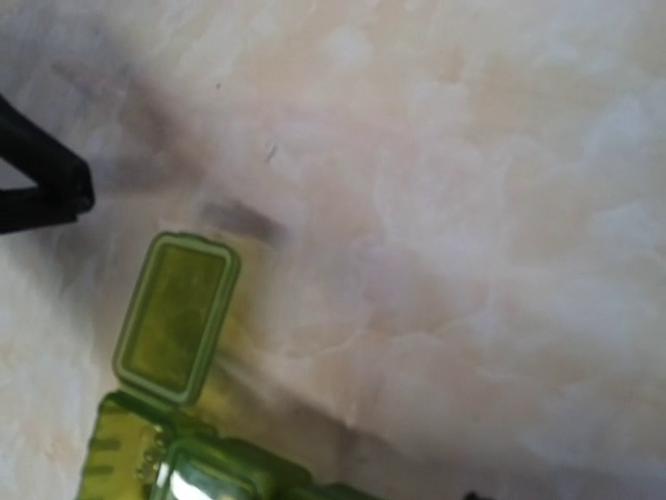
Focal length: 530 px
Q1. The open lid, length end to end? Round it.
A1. 4 cm.

